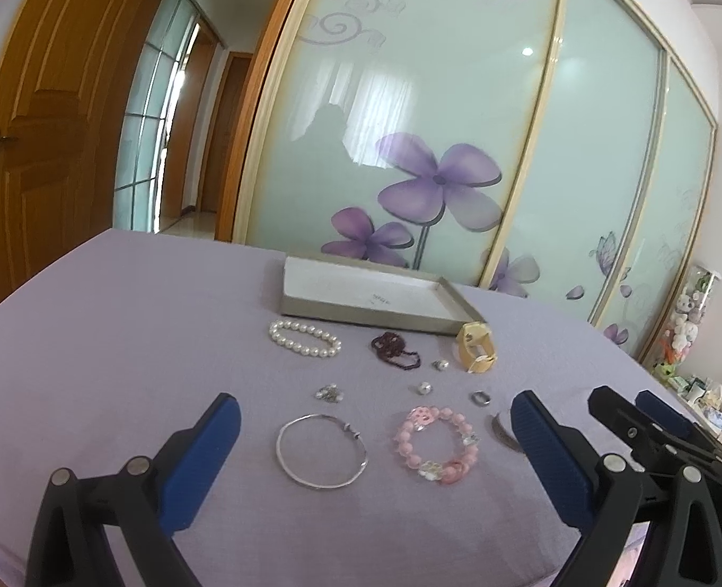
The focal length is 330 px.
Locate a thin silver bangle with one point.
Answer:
[321,458]

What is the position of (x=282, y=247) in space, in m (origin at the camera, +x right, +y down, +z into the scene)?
(-0.234, -0.137, 0.948)

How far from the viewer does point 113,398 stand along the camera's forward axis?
0.648ft

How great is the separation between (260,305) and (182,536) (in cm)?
30.4

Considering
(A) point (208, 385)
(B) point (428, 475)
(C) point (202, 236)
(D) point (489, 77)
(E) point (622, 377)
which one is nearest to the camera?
(B) point (428, 475)

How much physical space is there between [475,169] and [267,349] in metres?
0.887

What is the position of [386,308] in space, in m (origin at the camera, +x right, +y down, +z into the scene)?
(0.038, 0.022, 0.490)

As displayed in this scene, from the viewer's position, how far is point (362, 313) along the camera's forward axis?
0.409 m

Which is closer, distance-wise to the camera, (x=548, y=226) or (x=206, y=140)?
(x=548, y=226)

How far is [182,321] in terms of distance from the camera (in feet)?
1.064

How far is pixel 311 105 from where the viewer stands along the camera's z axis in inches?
30.86

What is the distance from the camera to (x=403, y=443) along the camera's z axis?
0.783ft

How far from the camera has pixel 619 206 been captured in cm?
112.1

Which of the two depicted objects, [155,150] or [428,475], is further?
[155,150]

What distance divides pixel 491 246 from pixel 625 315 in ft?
3.724

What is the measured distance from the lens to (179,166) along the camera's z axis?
2.985 m

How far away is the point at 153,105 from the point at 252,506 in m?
2.706

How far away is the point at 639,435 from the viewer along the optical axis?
0.102 metres
